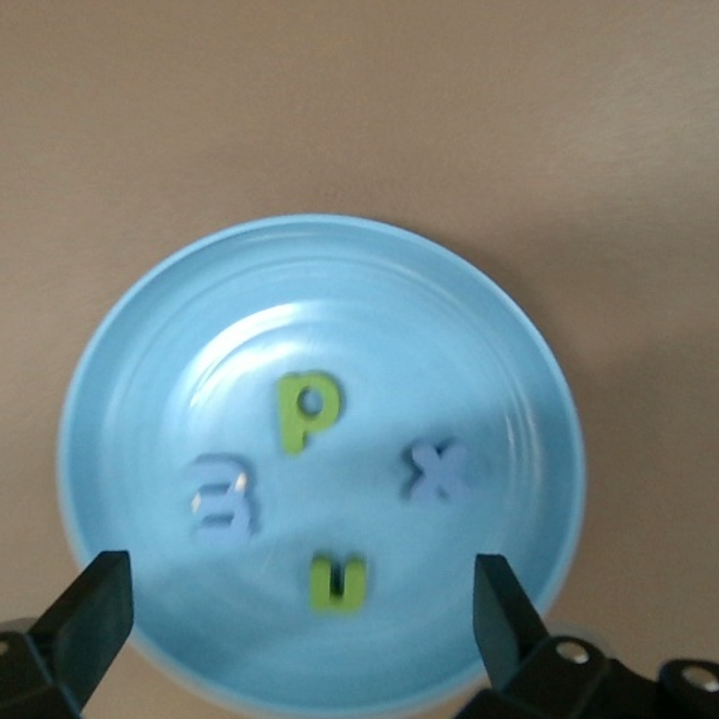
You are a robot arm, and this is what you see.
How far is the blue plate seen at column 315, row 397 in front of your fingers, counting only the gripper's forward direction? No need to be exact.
about 8cm
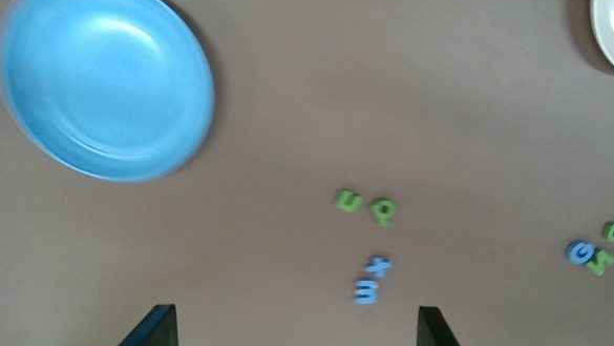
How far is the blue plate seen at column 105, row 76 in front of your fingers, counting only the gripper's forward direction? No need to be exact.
about 26cm
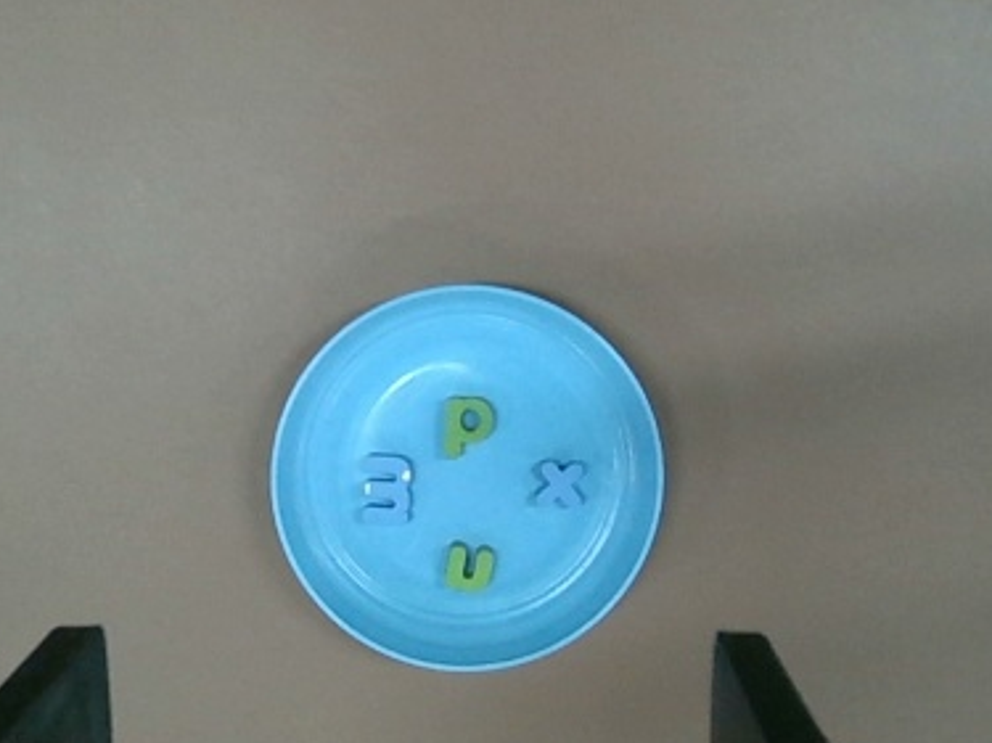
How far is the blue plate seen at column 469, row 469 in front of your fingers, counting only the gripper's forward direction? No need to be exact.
about 38cm
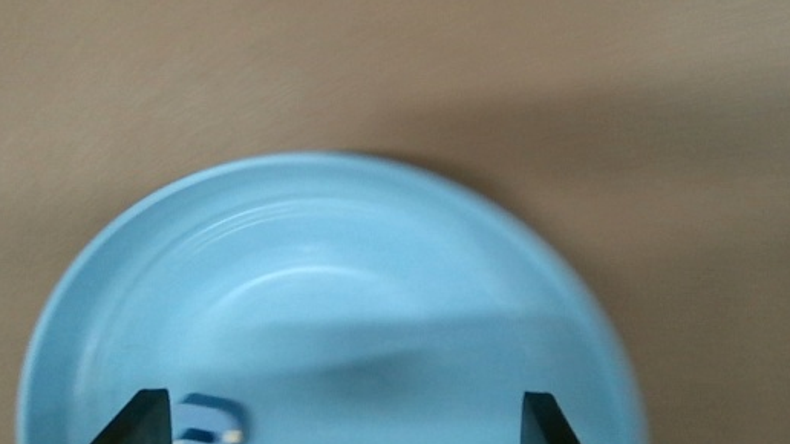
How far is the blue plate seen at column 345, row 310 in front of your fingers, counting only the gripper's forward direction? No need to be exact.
about 4cm
